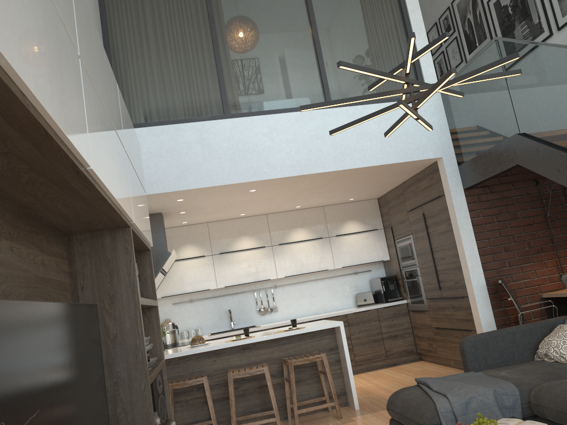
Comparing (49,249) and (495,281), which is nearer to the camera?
(49,249)

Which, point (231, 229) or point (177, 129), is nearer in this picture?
point (177, 129)

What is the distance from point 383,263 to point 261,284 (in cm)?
193

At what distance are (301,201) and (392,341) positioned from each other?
2.33 m

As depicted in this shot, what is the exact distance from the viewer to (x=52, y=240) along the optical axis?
220 centimetres

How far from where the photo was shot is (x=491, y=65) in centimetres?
234

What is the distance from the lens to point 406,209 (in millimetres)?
6535

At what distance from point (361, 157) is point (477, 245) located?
158 cm

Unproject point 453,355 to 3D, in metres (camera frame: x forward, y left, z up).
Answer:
(5.83, -2.02, -1.70)

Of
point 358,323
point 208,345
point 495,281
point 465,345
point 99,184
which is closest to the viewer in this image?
point 99,184

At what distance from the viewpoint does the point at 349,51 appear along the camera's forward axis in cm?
558

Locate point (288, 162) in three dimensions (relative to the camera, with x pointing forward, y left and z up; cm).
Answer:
(515, -6, 52)

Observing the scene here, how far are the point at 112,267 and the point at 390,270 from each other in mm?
5538

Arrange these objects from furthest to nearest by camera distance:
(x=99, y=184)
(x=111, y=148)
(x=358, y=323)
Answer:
(x=358, y=323)
(x=111, y=148)
(x=99, y=184)

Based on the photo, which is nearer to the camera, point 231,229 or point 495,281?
point 495,281

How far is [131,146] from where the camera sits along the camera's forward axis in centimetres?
295

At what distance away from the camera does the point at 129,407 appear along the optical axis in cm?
234

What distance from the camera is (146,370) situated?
2.38 m

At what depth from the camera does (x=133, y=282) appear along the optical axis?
245cm

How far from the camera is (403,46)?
570 centimetres

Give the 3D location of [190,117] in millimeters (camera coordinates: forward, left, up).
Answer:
(5127, 974, 991)

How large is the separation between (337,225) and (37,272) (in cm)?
564

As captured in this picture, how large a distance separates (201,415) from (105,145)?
11.8ft
